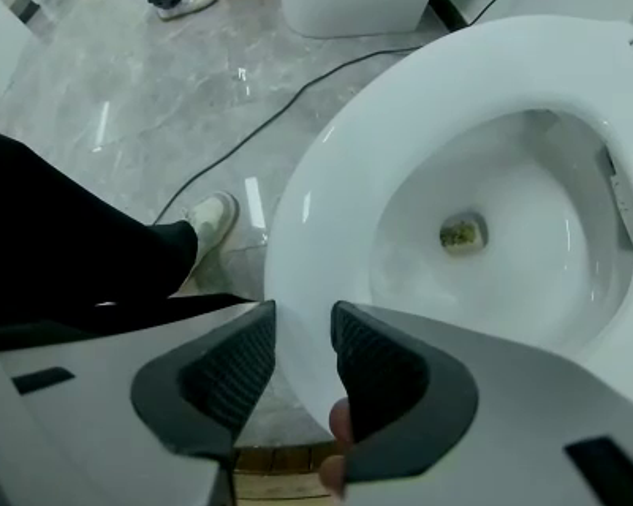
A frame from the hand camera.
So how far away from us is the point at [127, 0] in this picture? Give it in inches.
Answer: 21.5 inches.
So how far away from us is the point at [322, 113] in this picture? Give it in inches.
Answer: 21.6 inches.
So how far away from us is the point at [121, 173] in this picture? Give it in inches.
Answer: 21.8 inches.
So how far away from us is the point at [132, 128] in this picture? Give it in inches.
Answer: 21.7 inches.
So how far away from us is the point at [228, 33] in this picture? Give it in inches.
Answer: 21.6 inches.
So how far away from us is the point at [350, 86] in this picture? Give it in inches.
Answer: 21.5 inches.
